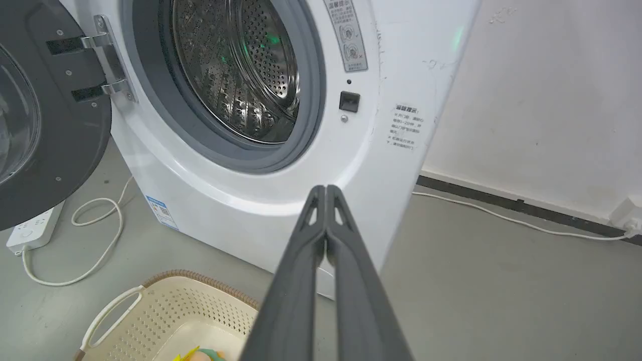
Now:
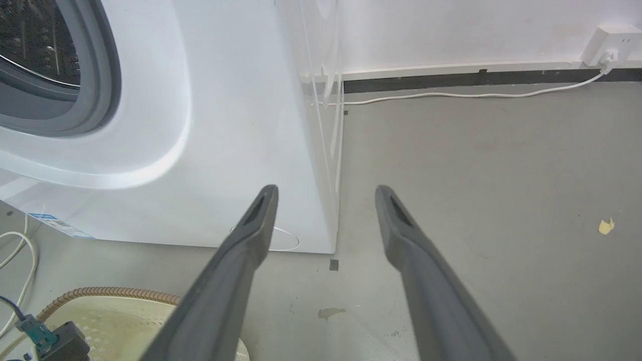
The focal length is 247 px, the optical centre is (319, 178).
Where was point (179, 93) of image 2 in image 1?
[330, 180]
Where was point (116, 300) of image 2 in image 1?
[205, 287]
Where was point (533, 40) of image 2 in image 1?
[569, 191]
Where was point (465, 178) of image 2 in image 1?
[485, 287]
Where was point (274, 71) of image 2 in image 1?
[398, 197]
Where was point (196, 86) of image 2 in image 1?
[349, 186]
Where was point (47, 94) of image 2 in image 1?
[222, 134]
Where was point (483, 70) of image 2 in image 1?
[521, 200]
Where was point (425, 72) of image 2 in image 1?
[471, 187]
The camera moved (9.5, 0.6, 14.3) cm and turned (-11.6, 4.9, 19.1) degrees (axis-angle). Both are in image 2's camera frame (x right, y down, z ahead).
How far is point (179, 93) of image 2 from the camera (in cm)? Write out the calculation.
In image 1: (330, 180)
Lens distortion: small
Corrected for the turn = (330, 180) rotated by (11.6, -4.9, -19.1) degrees = (301, 130)
Parallax in x = 301 - 179 = 122 px
Pixels from centre = 301 - 319 = -18 px
Depth = (focal length × move right - pixels from centre × move ahead) / parallax = (247 × 9.5 - (-18) × 14.3) / 122 = (2346.5 - (-257.4)) / 122 = 2603.9 / 122 = 21.3 cm
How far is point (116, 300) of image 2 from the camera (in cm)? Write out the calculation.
In image 1: (205, 287)
Lens distortion: too large to triangulate
Depth by eye ≈ 33.3 cm
